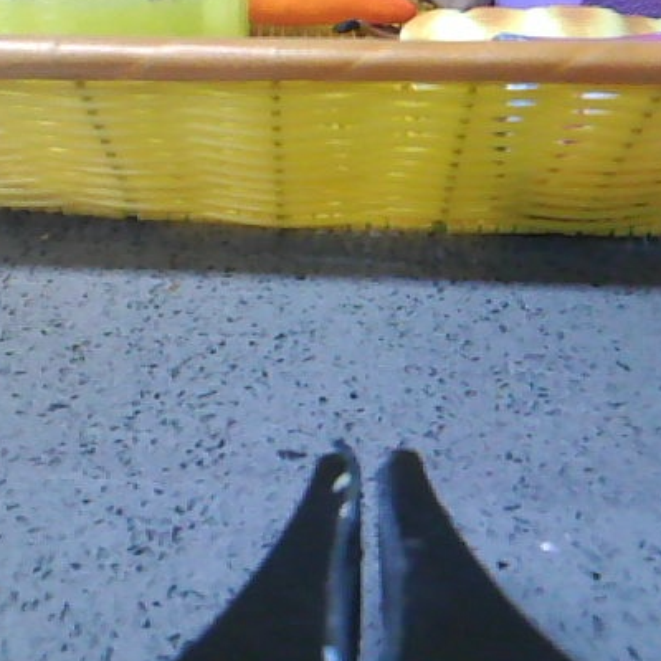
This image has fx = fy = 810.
from the fingertips, is the yellow basket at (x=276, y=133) under 5.4 centimetres away
Write 1 for yes and 0 for no.

0

